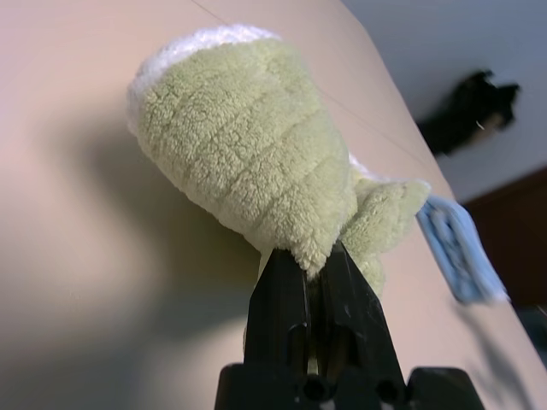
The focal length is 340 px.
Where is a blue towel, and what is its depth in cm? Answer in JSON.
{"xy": [447, 225], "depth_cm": 47.9}
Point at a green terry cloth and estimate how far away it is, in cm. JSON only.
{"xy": [226, 113], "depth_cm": 9.8}
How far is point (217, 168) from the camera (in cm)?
10.0
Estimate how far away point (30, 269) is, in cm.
12.5
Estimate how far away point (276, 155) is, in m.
0.10
